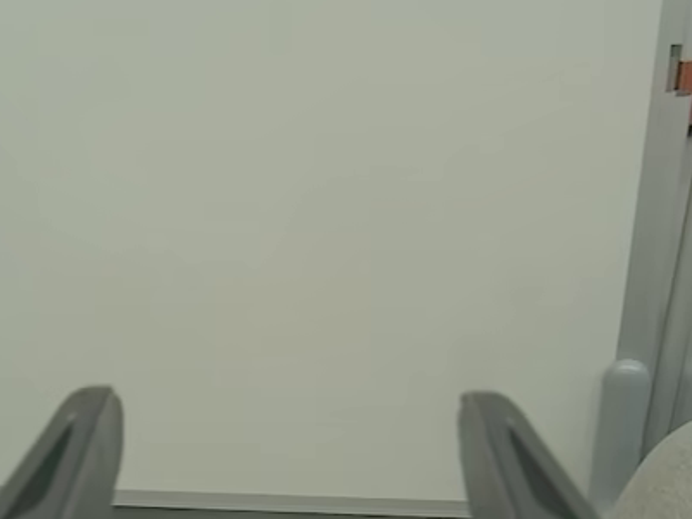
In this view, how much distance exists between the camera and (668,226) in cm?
73.6

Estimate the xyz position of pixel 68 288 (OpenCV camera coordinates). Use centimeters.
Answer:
(-26.0, 2.8, 77.1)

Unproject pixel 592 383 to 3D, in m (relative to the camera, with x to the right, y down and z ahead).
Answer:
(0.221, 0.114, 0.781)

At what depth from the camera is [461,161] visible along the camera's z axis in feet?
2.363

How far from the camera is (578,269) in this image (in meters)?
0.748

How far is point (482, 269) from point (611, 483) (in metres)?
0.242

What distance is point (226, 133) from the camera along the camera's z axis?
0.720 metres

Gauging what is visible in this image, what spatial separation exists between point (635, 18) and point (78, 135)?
1.497 feet

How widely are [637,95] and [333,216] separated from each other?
25.7 cm

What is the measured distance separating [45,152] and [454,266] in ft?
1.218

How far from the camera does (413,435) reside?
0.807 metres

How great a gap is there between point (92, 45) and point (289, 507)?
1.566 ft

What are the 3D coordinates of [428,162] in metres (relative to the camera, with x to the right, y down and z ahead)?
(0.067, -0.078, 0.722)

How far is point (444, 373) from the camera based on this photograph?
78.2cm

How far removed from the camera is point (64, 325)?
78.4 cm

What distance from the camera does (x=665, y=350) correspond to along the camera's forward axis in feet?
2.524

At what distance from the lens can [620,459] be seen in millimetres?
789

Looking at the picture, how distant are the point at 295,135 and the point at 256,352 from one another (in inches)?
8.12
